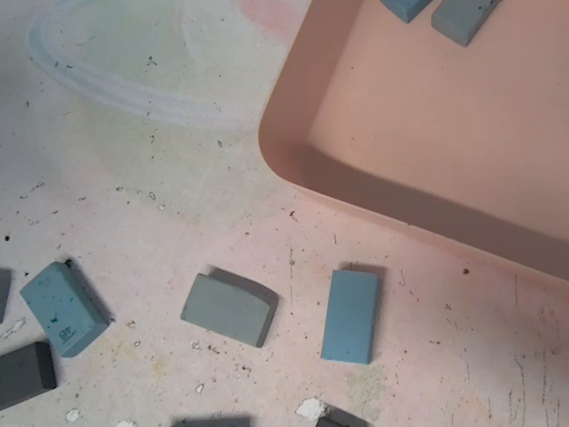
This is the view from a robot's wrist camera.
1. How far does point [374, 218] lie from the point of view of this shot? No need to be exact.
The camera is 22 cm from point [374, 218].
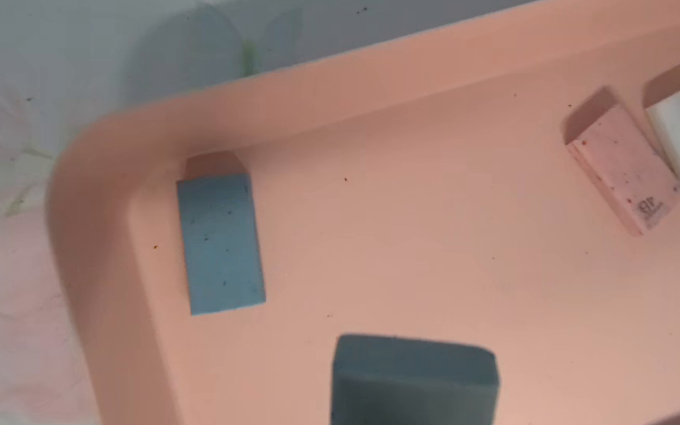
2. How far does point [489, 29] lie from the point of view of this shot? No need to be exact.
The camera is 18 cm from point [489, 29].
